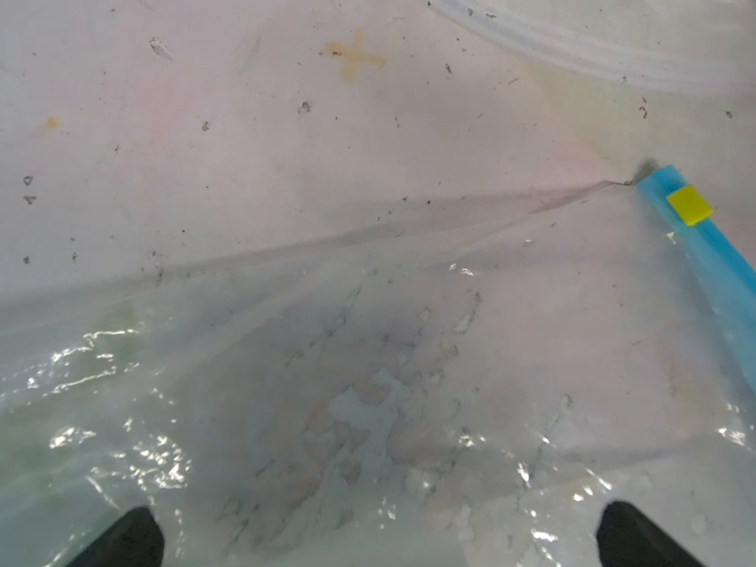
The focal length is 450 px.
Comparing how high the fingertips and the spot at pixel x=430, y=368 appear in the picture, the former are lower.
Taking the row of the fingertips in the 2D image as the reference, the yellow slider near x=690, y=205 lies above it.
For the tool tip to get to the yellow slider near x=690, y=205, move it 12.0 centimetres to the right, 2.5 centimetres up and 10.1 centimetres forward.
